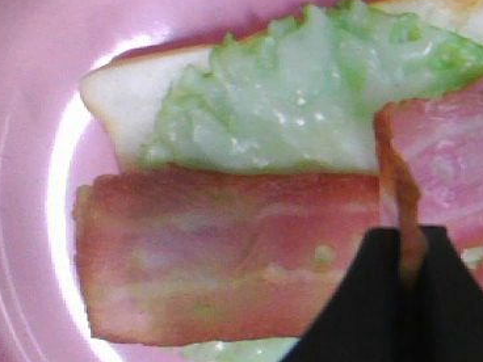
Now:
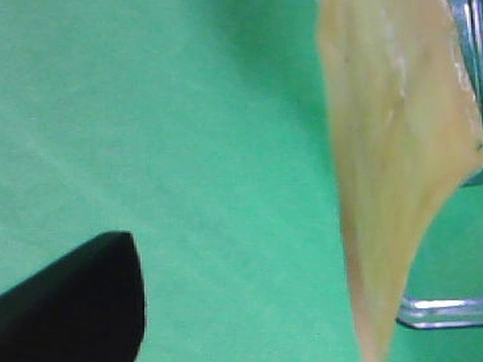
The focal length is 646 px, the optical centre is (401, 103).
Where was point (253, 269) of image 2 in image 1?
out of view
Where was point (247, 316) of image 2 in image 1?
out of view
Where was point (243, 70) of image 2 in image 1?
out of view
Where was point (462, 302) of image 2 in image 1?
out of view
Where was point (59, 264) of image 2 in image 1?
on the gripper
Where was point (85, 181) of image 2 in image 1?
out of view
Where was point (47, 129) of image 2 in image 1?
out of view
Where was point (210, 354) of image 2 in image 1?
out of view
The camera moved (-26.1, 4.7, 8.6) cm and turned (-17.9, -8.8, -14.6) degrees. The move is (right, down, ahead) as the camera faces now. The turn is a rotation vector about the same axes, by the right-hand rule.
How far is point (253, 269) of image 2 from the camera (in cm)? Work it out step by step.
In image 1: out of view, so can't triangulate
Depth ≈ 22.1 cm
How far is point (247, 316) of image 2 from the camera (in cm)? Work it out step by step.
In image 1: out of view, so can't triangulate
Depth ≈ 23.1 cm
